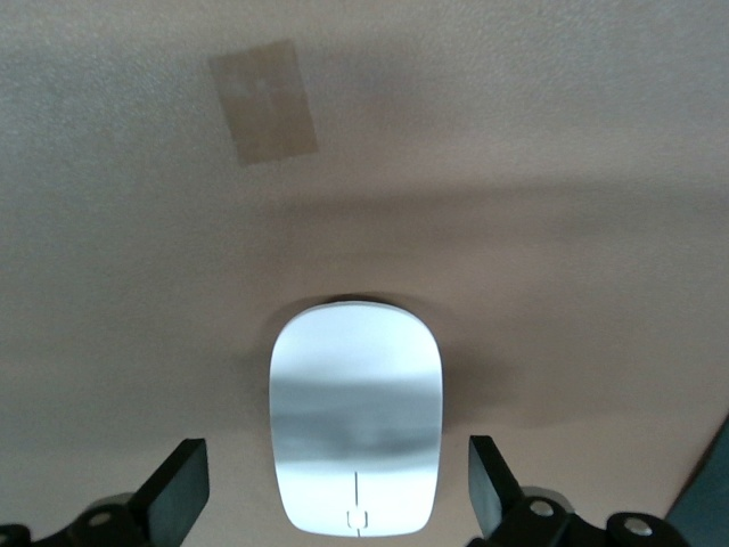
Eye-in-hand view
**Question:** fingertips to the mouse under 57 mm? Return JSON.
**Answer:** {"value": true}

